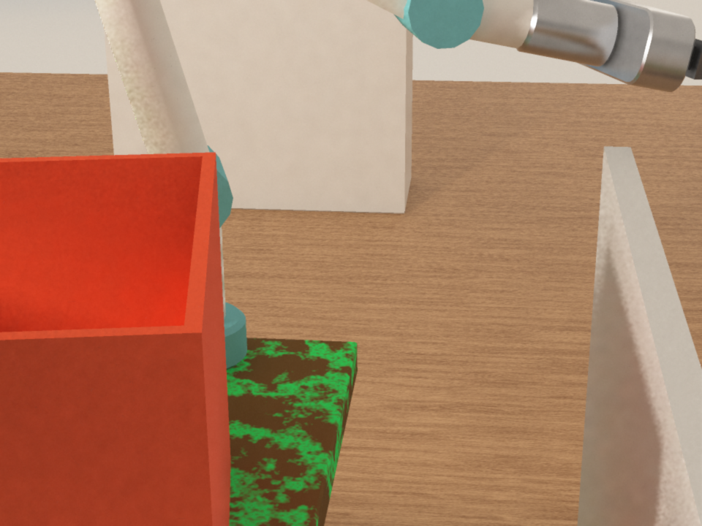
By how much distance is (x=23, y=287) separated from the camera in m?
0.82

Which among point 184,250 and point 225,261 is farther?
point 225,261

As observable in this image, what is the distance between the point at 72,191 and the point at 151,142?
0.516 ft

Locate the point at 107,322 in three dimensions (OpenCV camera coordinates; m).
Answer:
(-0.156, 0.038, 0.832)

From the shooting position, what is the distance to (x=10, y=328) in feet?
2.72

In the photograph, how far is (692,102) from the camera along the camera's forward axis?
186.37 inches

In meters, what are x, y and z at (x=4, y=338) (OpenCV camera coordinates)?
(-0.149, 0.032, 0.558)

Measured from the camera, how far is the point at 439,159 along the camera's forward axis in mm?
4130

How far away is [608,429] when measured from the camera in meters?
0.89

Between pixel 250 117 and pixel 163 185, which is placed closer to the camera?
pixel 163 185

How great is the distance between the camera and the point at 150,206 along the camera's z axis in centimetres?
80.4

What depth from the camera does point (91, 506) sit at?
591 millimetres

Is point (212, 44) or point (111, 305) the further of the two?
point (212, 44)

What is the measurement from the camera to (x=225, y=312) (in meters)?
1.02

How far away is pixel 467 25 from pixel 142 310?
0.33 meters

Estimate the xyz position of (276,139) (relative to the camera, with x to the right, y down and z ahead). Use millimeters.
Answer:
(-207, -343, 3622)

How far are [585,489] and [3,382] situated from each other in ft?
1.99

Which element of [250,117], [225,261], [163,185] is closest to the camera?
[163,185]

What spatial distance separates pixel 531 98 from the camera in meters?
4.80

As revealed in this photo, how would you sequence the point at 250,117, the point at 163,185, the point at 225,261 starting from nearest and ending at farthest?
1. the point at 163,185
2. the point at 225,261
3. the point at 250,117

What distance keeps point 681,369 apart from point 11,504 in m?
0.33

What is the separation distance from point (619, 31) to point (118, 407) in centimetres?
56.9

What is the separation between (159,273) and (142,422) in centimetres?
25.5
